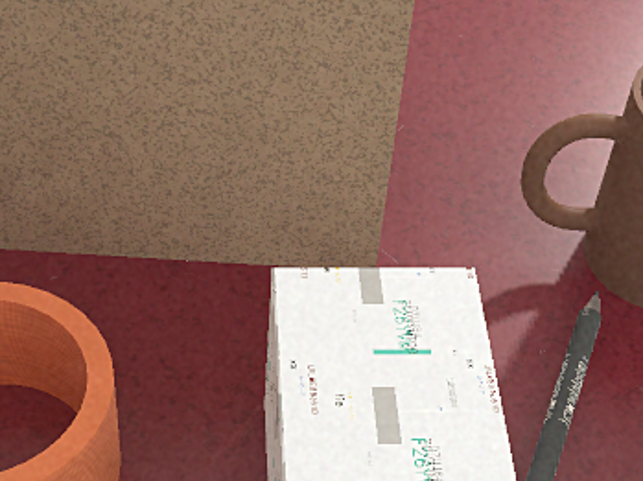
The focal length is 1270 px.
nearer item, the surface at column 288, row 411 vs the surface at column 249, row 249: The surface at column 288, row 411
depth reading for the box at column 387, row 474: 37.5 centimetres
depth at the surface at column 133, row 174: 50.3 centimetres
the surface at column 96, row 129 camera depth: 48.7 centimetres
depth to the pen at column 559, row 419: 47.8 centimetres
